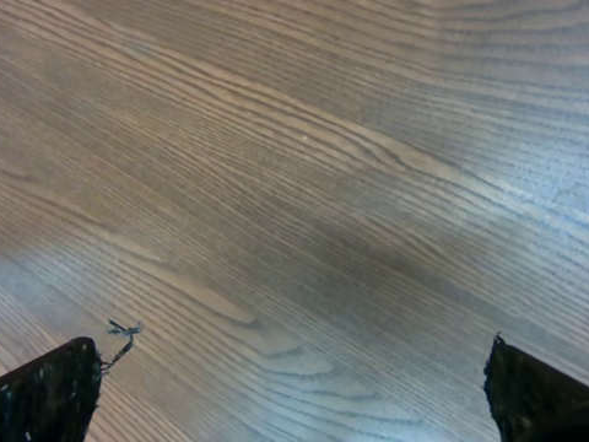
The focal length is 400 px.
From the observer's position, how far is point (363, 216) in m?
0.277

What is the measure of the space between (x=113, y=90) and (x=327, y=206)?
0.224 metres

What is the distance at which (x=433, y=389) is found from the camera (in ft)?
0.859

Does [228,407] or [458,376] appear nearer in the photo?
[458,376]

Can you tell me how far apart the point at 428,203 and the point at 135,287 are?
253 millimetres

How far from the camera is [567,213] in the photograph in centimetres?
23.4

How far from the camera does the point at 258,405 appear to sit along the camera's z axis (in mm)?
307

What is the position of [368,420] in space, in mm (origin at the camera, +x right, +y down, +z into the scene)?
(52, 140, 277)

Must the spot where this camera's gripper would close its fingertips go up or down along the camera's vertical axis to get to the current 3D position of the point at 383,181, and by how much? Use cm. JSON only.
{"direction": "up", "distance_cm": 6.1}

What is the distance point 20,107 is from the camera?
0.398 m

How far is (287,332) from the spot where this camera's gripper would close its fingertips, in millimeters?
209

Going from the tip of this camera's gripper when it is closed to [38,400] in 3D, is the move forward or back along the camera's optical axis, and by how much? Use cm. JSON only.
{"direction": "back", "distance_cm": 2.1}

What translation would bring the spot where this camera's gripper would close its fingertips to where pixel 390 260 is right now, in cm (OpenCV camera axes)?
(6.6, -0.7, 17.6)

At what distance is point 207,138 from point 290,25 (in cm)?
10.6

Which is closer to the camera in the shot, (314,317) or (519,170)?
(519,170)

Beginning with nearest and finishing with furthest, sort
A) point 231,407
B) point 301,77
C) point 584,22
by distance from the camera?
1. point 584,22
2. point 301,77
3. point 231,407

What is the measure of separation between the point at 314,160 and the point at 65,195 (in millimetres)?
248

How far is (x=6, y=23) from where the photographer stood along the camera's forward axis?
404 millimetres

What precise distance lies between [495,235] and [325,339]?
135 millimetres

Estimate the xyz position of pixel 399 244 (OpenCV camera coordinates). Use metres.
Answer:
(0.071, 0.016, 0.269)

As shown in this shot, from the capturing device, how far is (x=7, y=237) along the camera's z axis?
40.5cm

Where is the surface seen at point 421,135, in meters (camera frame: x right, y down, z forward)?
(0.084, -0.057, 0.263)

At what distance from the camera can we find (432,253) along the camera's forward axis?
261mm

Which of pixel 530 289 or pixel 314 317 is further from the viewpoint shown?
pixel 314 317

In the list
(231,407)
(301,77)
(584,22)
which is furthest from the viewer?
(231,407)

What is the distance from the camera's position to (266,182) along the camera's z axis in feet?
0.993
